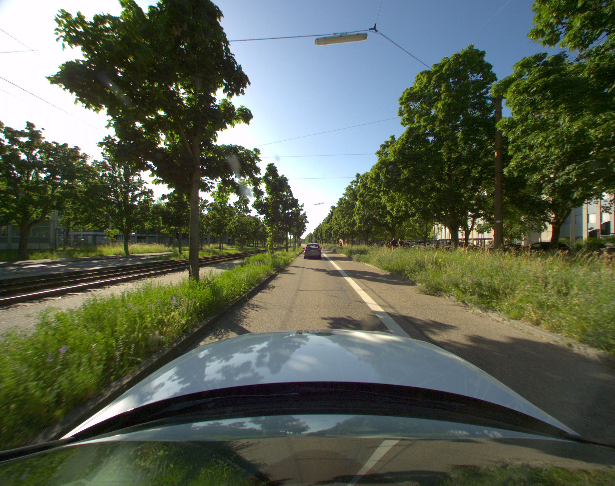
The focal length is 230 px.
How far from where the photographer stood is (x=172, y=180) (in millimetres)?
5900

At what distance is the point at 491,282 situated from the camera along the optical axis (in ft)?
18.3

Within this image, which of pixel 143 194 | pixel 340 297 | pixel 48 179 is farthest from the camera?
pixel 143 194

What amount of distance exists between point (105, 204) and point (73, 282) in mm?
24247

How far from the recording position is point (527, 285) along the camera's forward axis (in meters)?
4.78

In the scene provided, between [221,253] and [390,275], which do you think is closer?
[390,275]

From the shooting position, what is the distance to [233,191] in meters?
9.43

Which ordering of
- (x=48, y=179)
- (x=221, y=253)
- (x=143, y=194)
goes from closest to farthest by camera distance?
(x=48, y=179)
(x=221, y=253)
(x=143, y=194)

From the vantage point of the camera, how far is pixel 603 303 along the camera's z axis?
310 centimetres

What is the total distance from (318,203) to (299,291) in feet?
103

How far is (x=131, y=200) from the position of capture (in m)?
32.0

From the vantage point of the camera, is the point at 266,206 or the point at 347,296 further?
the point at 266,206

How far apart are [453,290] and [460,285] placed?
22 centimetres

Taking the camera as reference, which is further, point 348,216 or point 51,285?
point 348,216

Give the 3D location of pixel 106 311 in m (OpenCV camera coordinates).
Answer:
(-3.18, 1.07, 3.56)

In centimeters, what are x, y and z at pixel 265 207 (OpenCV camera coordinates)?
(-331, -245, 1649)

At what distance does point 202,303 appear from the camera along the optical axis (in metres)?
4.73

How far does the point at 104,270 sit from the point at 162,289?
12115mm

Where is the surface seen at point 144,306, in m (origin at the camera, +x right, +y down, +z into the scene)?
(-2.87, 1.10, 3.96)

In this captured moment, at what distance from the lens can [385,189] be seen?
709 inches

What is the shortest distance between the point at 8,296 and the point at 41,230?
39188mm

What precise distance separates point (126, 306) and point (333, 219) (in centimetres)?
6377

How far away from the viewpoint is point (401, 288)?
752 centimetres
